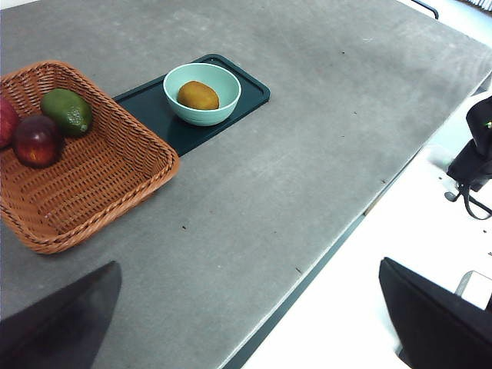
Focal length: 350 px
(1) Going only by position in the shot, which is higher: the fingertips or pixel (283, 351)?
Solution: the fingertips
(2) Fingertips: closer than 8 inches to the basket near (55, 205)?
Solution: no
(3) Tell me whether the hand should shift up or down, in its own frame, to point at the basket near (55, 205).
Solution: down
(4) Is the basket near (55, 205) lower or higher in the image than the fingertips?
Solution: higher
